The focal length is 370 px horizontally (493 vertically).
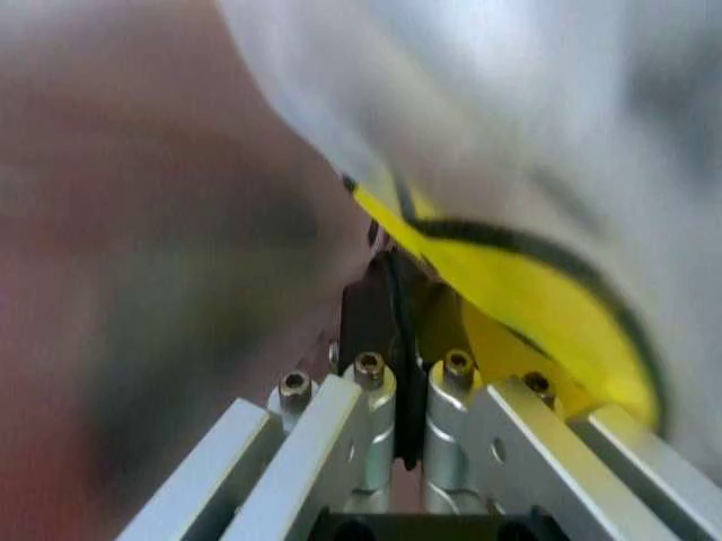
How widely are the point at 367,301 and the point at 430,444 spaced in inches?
1.44

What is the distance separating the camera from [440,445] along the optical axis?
3.66 inches

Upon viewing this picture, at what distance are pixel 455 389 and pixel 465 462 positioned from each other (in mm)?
15

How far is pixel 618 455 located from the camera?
7.0cm

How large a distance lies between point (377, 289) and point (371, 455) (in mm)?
41

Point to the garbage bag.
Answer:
(508, 125)

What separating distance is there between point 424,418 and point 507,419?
0.03 metres

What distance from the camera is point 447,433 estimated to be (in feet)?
0.30

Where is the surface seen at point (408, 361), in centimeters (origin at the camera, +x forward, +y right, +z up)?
(10.1, 1.4, -1.8)

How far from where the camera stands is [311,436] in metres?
0.07

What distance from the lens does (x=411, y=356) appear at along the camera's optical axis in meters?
0.10

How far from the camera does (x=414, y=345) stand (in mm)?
100

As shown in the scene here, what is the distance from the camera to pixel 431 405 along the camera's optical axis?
3.62 inches

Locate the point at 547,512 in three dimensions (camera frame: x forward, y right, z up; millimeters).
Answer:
(65, 33, -32)

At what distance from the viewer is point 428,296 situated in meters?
0.12
